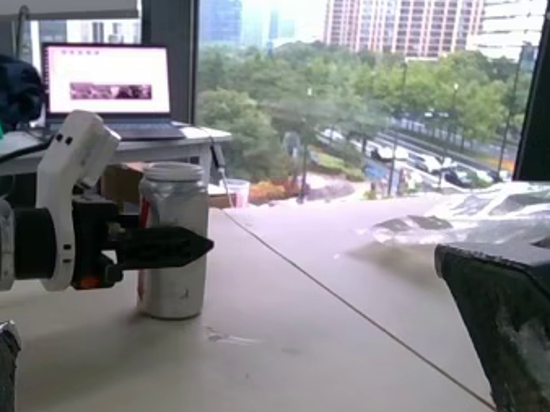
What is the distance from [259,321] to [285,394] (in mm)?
106

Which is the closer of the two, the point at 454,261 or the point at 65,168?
the point at 454,261

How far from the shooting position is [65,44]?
1503 mm

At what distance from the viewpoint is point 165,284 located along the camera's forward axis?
0.45 meters

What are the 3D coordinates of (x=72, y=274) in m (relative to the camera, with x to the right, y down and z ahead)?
(-0.125, 0.042, 0.385)

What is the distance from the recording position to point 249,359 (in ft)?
1.38

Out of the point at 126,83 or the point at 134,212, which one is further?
the point at 126,83

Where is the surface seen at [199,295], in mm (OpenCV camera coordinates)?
(-56, 66, 468)

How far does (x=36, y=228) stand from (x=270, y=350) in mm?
177

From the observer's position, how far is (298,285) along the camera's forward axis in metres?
0.56

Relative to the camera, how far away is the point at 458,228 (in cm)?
61.9

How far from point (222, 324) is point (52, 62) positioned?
4.010 feet

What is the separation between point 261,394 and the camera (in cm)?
37.7

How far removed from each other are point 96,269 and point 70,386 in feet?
0.27

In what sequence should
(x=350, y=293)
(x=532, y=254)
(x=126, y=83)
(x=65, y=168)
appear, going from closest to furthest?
(x=532, y=254), (x=65, y=168), (x=350, y=293), (x=126, y=83)

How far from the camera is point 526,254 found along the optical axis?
3.51 inches

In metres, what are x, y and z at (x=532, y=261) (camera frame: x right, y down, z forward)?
(0.031, 0.007, 0.084)

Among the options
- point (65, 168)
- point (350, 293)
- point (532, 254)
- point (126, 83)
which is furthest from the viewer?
point (126, 83)

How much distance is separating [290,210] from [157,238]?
369mm

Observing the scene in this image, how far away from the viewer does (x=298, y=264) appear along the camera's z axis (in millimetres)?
610

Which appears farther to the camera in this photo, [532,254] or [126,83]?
[126,83]

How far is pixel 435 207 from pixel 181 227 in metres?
0.36

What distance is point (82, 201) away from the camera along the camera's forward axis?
1.306ft
